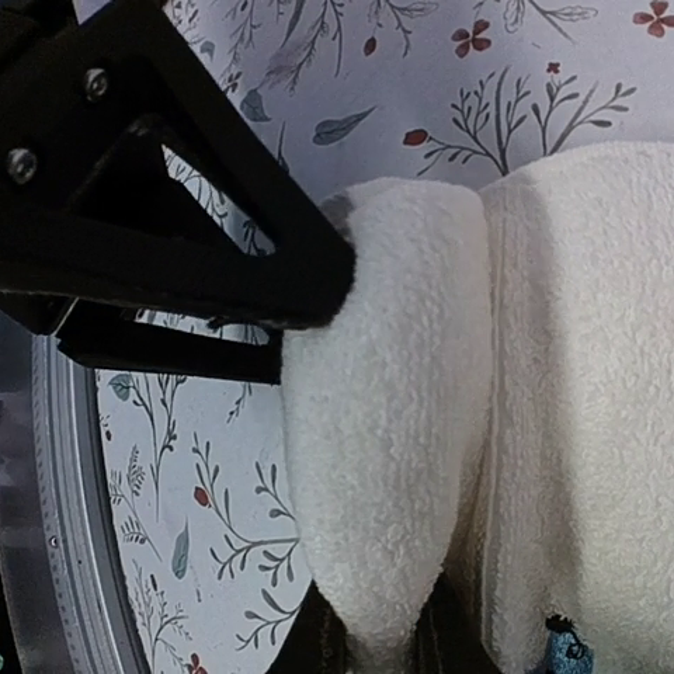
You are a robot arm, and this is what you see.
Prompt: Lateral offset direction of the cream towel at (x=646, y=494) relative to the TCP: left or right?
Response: Right

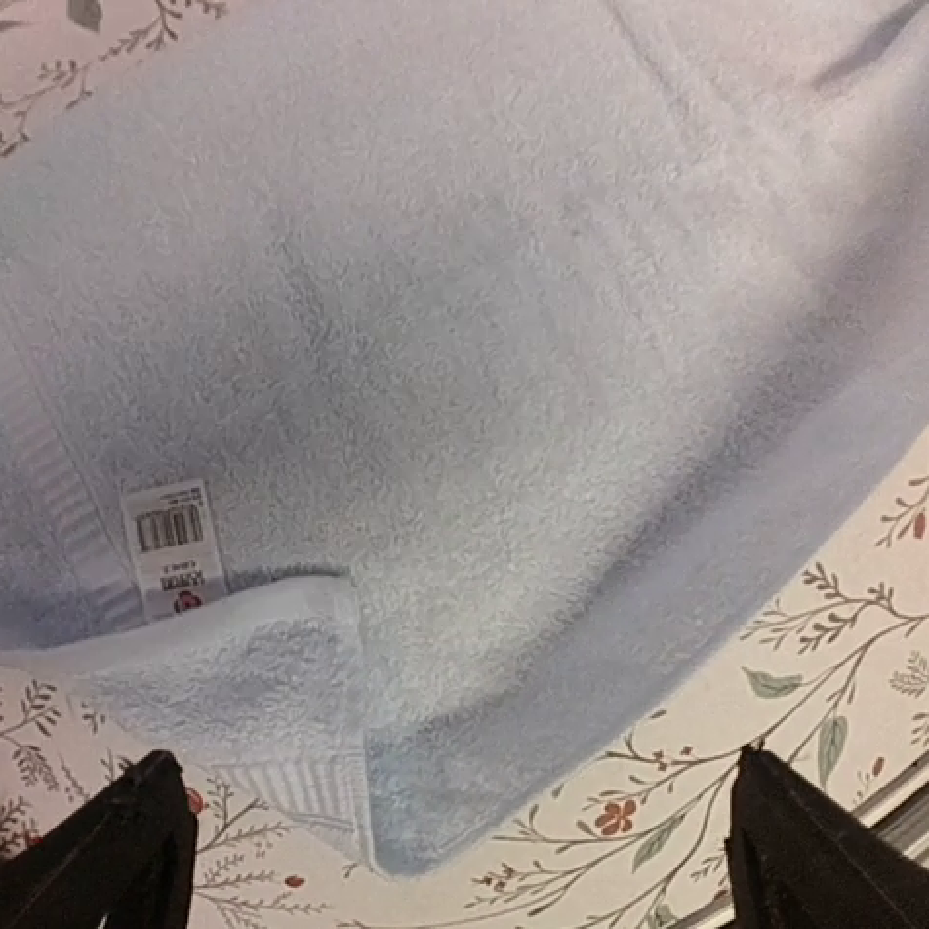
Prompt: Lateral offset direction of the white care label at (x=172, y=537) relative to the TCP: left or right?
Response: Left

